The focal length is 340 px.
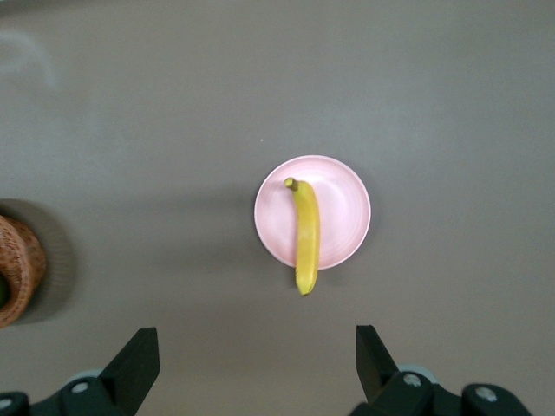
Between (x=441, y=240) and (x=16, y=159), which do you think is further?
(x=16, y=159)

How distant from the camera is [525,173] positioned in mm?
554

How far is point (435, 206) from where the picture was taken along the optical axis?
0.57 meters

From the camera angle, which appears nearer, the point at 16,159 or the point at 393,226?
the point at 393,226

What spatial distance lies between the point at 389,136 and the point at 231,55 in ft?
0.99

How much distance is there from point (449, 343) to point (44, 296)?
779mm

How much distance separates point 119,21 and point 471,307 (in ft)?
2.61

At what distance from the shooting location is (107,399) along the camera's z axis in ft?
0.32

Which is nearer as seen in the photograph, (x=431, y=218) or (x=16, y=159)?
(x=431, y=218)

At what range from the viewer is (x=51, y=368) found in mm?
679

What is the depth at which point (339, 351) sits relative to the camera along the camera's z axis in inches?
24.52

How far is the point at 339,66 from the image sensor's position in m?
0.56

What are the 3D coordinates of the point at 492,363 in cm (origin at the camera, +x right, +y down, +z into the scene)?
(38.5, 27.9, 60.1)

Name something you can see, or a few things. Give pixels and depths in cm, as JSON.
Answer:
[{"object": "pink plate", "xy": [342, 199], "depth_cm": 57.7}]

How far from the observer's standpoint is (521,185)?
1.827 feet

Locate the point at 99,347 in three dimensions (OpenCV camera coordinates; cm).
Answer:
(-36.0, 27.5, 66.4)

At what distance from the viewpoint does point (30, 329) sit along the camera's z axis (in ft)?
2.20

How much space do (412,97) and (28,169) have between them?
70.6 centimetres
